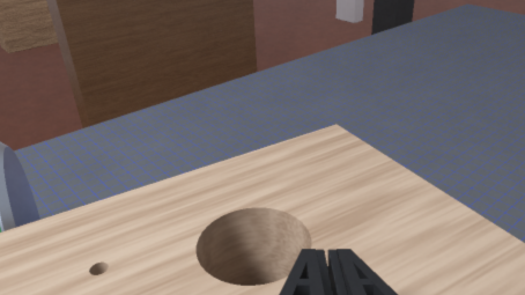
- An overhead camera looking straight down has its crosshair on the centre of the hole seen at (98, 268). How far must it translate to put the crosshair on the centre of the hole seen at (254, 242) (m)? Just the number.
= 0.057
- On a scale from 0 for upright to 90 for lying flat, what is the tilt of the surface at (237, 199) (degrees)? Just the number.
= 90
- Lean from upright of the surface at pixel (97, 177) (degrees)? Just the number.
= 90
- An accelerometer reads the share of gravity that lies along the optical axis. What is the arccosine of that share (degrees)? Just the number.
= 60
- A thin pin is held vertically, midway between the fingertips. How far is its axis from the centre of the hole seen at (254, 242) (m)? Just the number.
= 0.055
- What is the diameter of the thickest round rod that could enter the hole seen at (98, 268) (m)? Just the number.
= 0.007
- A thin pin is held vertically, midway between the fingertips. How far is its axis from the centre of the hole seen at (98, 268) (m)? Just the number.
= 0.088
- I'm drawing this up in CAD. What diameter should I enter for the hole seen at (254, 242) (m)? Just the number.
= 0.045
